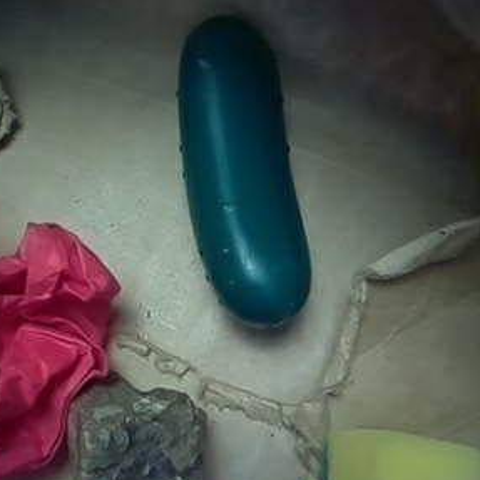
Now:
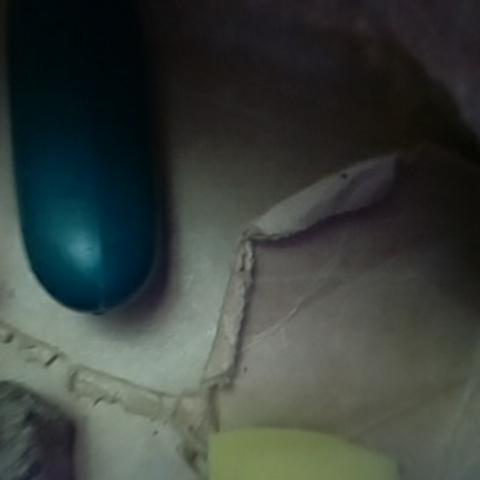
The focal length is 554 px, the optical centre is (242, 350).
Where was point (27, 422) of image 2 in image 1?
[195, 421]
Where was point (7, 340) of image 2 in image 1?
[146, 354]
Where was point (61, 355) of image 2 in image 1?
[192, 368]
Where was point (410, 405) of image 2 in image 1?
[479, 415]
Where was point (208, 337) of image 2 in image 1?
[315, 356]
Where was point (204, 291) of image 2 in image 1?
[313, 318]
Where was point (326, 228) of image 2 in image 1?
[417, 271]
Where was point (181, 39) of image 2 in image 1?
[295, 107]
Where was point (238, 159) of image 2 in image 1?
[341, 210]
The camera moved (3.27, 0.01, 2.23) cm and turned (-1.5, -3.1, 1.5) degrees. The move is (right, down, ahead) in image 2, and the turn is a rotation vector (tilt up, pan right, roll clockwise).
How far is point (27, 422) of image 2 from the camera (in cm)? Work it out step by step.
Match in image 1: (195, 421)
Lens distortion: small
With the camera's turn undone = (195, 421) rotated by (1.5, 3.1, -1.5) degrees = (227, 407)
Disparity in x = 227 - 27 = 200 px
Pixels from centre = 227 - 242 = -15 px
Depth = (focal length × move right - pixels from centre × move ahead) / disparity = (554 × 3.27 - (-15) × 2.23) / 200 = (1811.58 - (-33.45)) / 200 = 1845.03 / 200 = 9.2 cm
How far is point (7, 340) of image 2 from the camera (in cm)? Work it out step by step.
Match in image 1: (146, 354)
Lens distortion: small
With the camera's turn undone = (146, 354) rotated by (1.5, 3.1, -1.5) degrees = (177, 342)
Disparity in x = 177 - 7 = 170 px
Pixels from centre = 177 - 242 = -65 px
Depth = (focal length × move right - pixels from centre × move ahead) / disparity = (554 × 3.27 - (-65) × 2.23) / 170 = (1811.58 - (-144.95)) / 170 = 1956.53 / 170 = 11.5 cm
